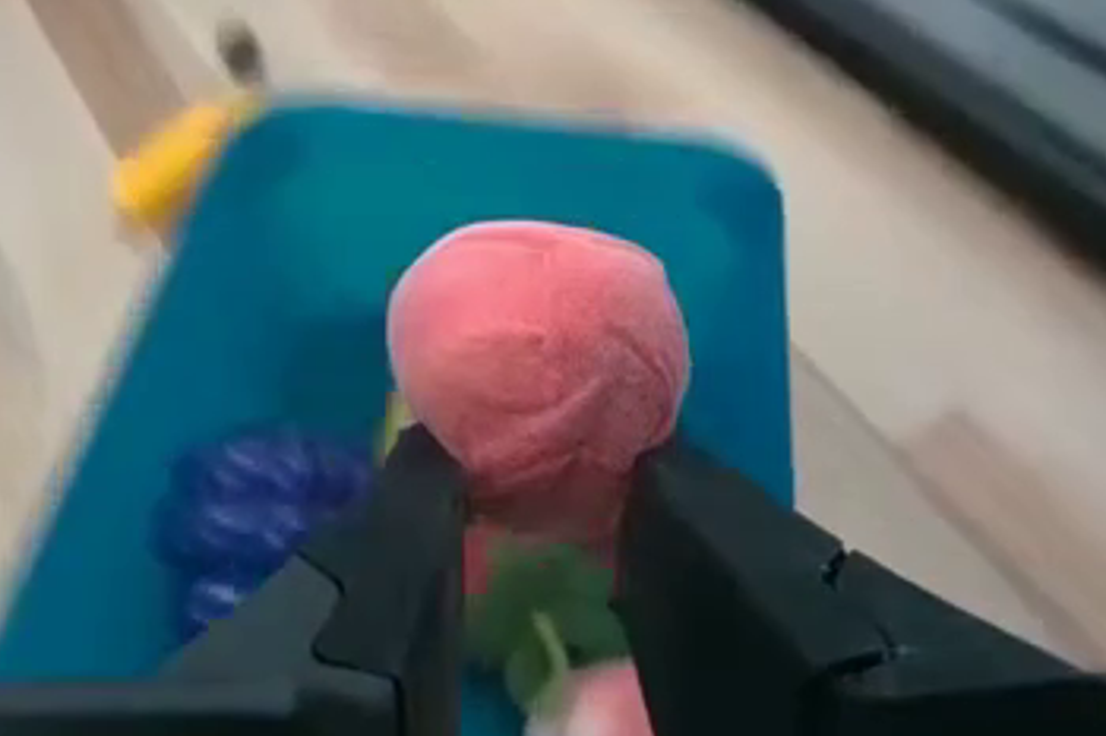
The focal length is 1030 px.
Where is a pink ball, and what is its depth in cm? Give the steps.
Location: (538, 339)
Endpoints: (487, 519), (571, 227)
Span in pixels = sqrt((571 - 487)**2 + (519 - 227)**2) = 304 px
Physical span ~ 3.1 cm
Depth = focal length * physical span / span in pixels = 1030 * 3.1 / 304 = 10.5 cm
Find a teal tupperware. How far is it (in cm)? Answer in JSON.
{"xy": [342, 184], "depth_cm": 25.9}
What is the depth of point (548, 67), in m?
0.36
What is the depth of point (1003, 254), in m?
0.30
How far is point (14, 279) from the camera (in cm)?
29.7
